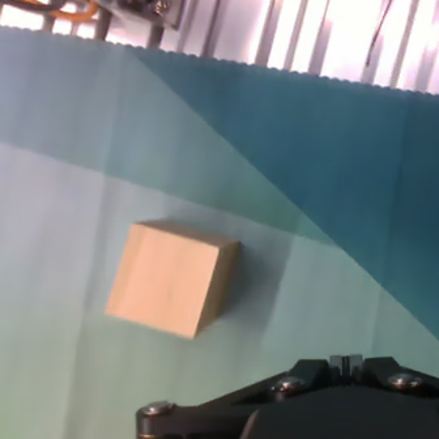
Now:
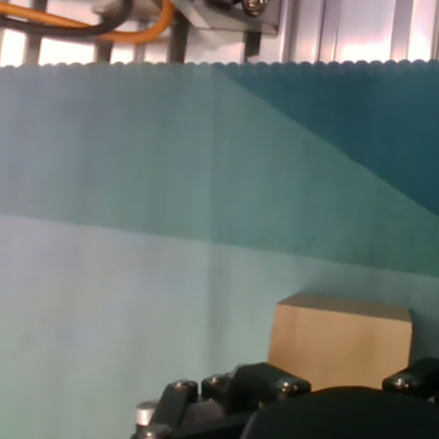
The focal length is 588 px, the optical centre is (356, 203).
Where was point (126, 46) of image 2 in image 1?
[65, 21]
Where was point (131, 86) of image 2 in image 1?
[67, 54]
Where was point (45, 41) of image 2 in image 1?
[6, 6]
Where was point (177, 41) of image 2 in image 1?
[102, 23]
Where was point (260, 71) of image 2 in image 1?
[159, 56]
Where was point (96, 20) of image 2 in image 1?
[46, 0]
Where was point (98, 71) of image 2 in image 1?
[44, 38]
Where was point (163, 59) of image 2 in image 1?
[91, 35]
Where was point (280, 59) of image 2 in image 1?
[175, 49]
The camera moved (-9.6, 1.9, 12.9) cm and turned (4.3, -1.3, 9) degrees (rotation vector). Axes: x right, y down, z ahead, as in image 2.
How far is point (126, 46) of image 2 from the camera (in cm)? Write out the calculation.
Match in image 1: (65, 21)
Lens distortion: small
With the camera's turn undone = (65, 21) rotated by (-4.3, 1.3, -9) degrees = (65, 115)
Parallax in y = 115 - 46 = 69 px
Pixels from centre = 115 - 203 = -88 px
Depth = (focal length * move down - pixels from centre * move ahead) / parallax = (588 * 1.9 - (-88) * 12.9) / 69 = (1117.2 - (-1135.2)) / 69 = 2252.4 / 69 = 32.6 cm
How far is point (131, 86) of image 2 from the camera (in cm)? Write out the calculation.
Match in image 1: (67, 54)
Lens distortion: small
With the camera's turn undone = (67, 54) rotated by (-4.3, 1.3, -9) degrees = (71, 146)
Parallax in x = 71 - 131 = -60 px
Pixels from centre = 71 - 356 = -285 px
Depth = (focal length * move right - pixels from centre * move ahead) / parallax = (588 * (-9.6) - (-285) * 12.9) / (-60) = (-5644.8 - (-3676.5)) / (-60) = -1968.3 / (-60) = 32.8 cm
